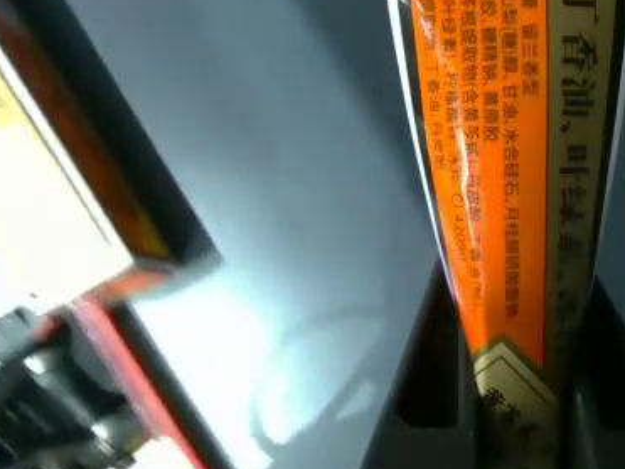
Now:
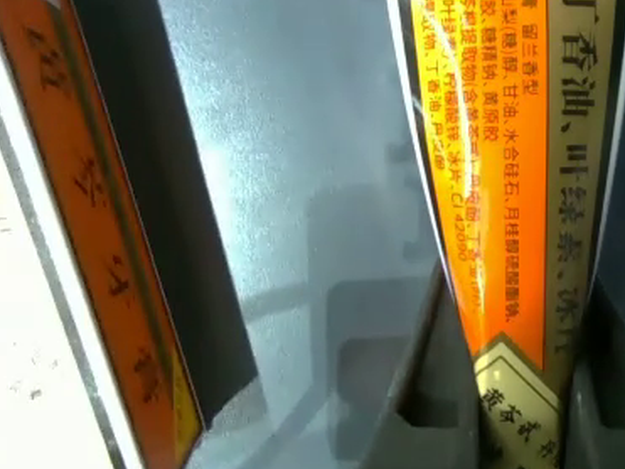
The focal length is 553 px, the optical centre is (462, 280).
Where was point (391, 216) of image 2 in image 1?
[254, 103]
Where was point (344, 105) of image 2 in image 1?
[201, 46]
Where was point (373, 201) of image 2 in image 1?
[239, 97]
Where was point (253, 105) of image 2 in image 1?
[148, 63]
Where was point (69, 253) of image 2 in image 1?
[44, 124]
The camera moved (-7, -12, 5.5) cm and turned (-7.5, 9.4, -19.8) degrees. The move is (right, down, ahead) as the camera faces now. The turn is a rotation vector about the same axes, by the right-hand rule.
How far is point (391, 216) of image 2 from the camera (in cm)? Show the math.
In image 1: (254, 103)
Lens distortion: small
With the camera's turn undone = (254, 103) rotated by (7.5, -9.4, 19.8) degrees = (226, -83)
Disparity in y = -83 - 216 = -299 px
Pixels from centre = -83 - 280 = -363 px
Depth = (focal length * move down - pixels from centre * move ahead) / disparity = (553 * (-12) - (-363) * 5.5) / (-299) = (-6636 - (-1996.5)) / (-299) = -4639.5 / (-299) = 15.5 cm
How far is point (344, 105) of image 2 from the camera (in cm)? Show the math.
In image 1: (201, 46)
Lens distortion: small
With the camera's turn undone = (201, 46) rotated by (7.5, -9.4, 19.8) degrees = (183, -178)
Disparity in y = -178 - 105 = -283 px
Pixels from centre = -178 - 280 = -458 px
Depth = (focal length * move down - pixels from centre * move ahead) / disparity = (553 * (-12) - (-458) * 5.5) / (-283) = (-6636 - (-2519)) / (-283) = -4117 / (-283) = 14.5 cm
